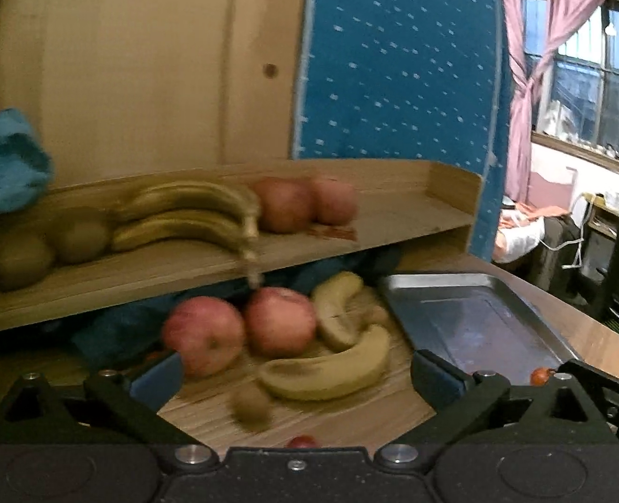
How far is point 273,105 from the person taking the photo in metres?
0.400

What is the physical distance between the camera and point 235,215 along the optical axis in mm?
335

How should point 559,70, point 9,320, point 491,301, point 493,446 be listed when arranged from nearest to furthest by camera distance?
point 493,446 < point 9,320 < point 491,301 < point 559,70

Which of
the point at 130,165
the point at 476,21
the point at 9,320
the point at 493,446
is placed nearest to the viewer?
the point at 493,446

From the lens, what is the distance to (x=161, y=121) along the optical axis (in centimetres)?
33.9

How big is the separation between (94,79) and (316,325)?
338 mm

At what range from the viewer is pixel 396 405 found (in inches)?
10.39

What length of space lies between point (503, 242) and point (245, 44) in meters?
1.691

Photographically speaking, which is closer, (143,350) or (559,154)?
(143,350)

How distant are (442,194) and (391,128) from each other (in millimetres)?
151

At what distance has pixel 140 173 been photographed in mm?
348

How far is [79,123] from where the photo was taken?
0.288 metres

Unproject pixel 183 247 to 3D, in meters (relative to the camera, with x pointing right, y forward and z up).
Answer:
(-0.124, 0.334, 0.004)

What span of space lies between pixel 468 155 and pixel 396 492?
0.678 meters

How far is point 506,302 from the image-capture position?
42.6 centimetres

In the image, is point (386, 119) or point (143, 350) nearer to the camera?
point (143, 350)

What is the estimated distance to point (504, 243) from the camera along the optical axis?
64.28 inches

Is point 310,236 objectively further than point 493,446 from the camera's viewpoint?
Yes

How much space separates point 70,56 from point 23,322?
0.257m

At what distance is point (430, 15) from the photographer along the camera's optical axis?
45.0cm

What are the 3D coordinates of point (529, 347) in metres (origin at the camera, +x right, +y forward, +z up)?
(0.256, 0.338, -0.108)

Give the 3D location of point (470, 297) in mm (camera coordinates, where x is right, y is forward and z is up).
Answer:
(215, 434, -59)

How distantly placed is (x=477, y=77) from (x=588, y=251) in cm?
191.9
